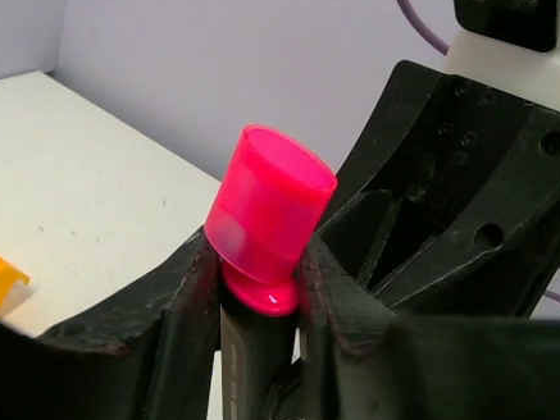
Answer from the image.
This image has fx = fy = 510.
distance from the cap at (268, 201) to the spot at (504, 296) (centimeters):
10.2
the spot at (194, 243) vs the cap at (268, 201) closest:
cap at (268, 201)
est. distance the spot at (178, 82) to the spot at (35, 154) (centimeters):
25.7
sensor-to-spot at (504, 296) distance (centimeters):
16.9
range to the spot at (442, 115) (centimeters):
18.6
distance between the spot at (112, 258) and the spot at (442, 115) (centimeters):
51.2
